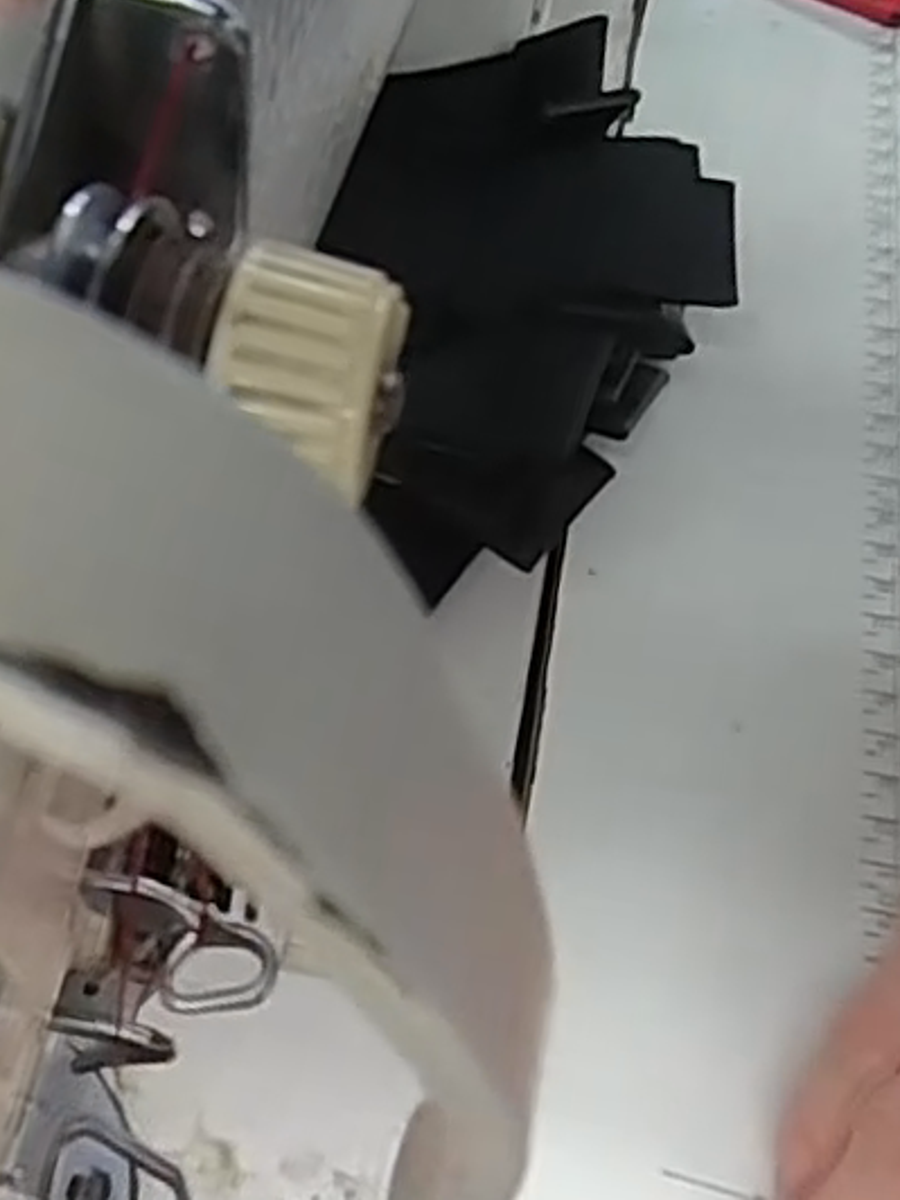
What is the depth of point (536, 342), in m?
0.302
